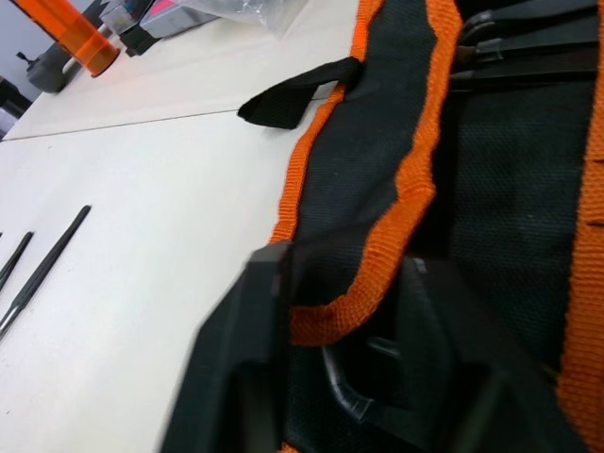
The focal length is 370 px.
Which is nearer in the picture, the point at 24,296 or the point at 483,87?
the point at 483,87

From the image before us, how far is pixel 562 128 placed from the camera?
96mm

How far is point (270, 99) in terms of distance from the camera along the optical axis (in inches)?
6.48

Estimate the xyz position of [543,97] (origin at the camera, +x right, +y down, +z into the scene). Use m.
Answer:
(0.069, -0.036, 0.106)

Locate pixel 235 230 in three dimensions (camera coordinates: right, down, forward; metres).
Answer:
(-0.027, 0.003, 0.155)

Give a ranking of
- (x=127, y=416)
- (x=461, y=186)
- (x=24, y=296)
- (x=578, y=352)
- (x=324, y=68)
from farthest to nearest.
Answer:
1. (x=24, y=296)
2. (x=324, y=68)
3. (x=127, y=416)
4. (x=461, y=186)
5. (x=578, y=352)

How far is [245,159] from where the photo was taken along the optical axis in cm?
18.1

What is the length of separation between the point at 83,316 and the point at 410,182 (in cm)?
16.9

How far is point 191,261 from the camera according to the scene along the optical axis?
158mm

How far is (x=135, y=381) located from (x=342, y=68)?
14.8 cm

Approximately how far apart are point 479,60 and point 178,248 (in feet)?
0.464

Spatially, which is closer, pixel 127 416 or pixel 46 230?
pixel 127 416

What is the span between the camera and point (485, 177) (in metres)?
0.100

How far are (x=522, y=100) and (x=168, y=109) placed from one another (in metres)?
0.230

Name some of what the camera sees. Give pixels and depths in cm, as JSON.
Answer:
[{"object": "binding", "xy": [396, 235], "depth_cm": 9.1}]

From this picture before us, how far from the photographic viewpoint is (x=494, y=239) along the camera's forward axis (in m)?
0.094

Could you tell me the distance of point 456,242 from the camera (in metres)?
0.097

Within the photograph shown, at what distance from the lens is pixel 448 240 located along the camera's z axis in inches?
3.86
